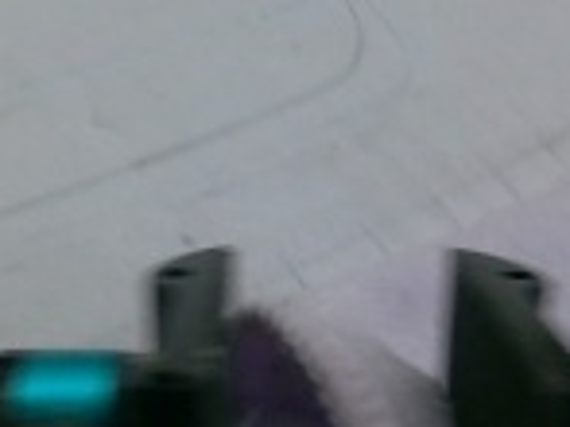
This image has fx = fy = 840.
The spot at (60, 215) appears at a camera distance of 14 centimeters.
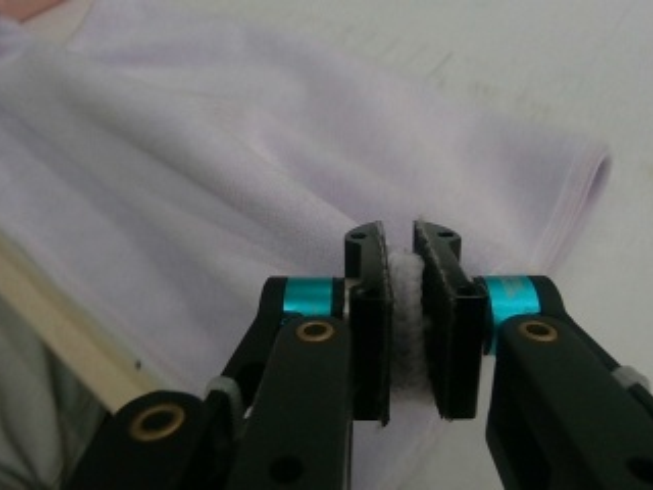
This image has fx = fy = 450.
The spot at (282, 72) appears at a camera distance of 25 centimeters.
